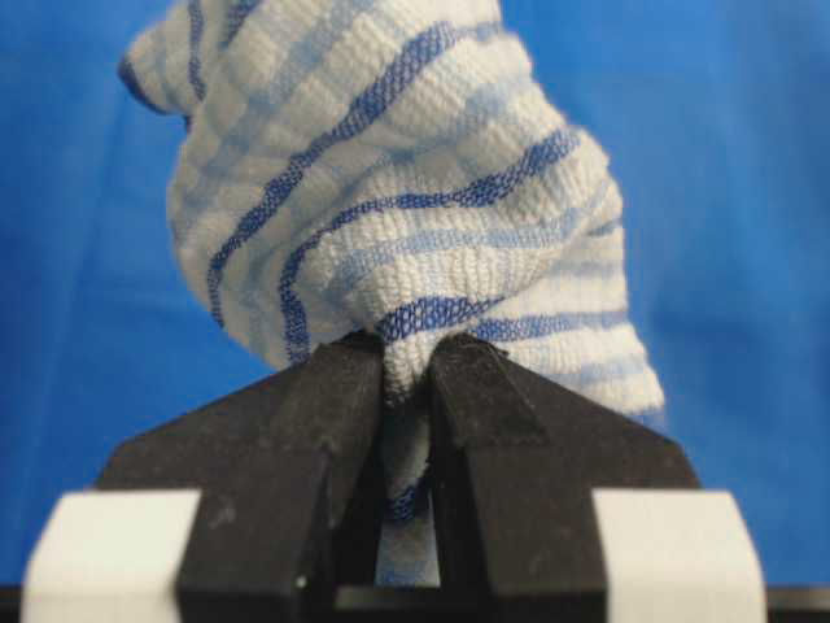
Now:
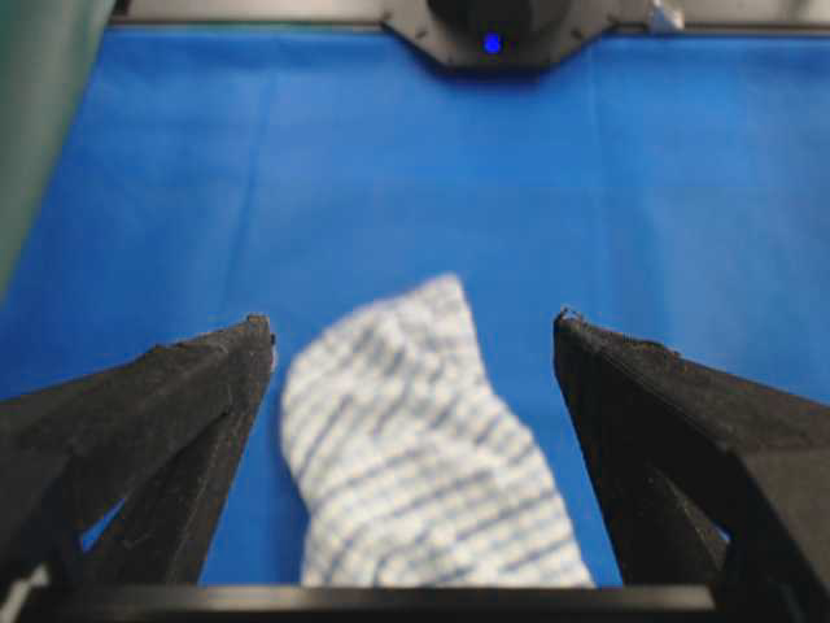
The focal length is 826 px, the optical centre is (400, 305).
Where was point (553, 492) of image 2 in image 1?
hidden
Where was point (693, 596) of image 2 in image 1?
on the gripper
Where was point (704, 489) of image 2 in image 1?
on the gripper
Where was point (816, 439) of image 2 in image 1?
on the gripper
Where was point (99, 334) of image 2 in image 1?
out of view
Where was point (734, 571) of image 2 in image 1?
on the gripper
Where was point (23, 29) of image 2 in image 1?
out of view
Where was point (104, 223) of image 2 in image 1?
out of view
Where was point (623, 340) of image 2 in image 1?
on the gripper
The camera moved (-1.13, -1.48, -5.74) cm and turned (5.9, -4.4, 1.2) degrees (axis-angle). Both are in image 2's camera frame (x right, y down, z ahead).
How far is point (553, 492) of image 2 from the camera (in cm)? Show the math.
Match in image 1: hidden, so can't triangulate
Depth by eye ≈ 47.0 cm
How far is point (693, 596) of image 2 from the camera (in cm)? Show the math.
Match in image 1: it moves with the camera, so can't triangulate
Depth by eye ≈ 9.2 cm
